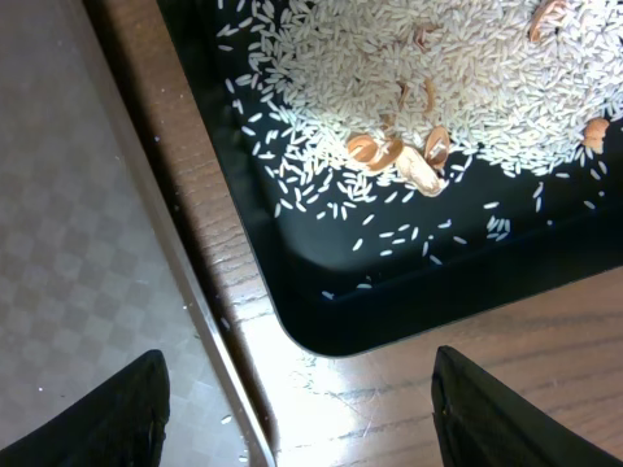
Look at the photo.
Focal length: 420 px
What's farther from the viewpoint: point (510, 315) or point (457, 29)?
point (510, 315)
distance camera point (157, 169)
19.6 centimetres or so.
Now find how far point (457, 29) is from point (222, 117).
That's roughly 11.0 centimetres.
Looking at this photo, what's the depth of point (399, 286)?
Looks like 20.7 centimetres.
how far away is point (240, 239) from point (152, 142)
approx 6.2 centimetres
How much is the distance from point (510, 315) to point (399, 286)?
6.4 centimetres
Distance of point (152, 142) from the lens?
Around 19.3 centimetres.
